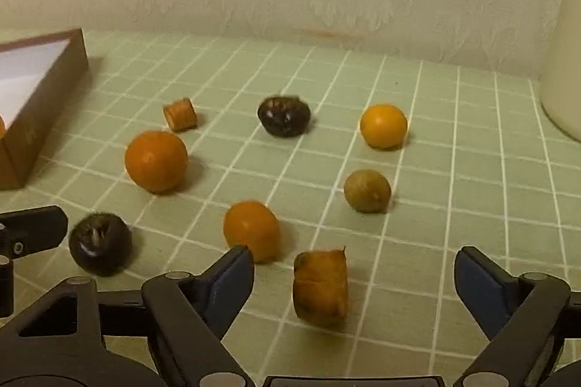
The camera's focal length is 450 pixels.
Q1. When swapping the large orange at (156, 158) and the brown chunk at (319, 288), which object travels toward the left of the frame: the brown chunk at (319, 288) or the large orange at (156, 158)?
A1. The brown chunk

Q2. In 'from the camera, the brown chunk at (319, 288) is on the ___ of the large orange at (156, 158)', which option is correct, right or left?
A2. Right

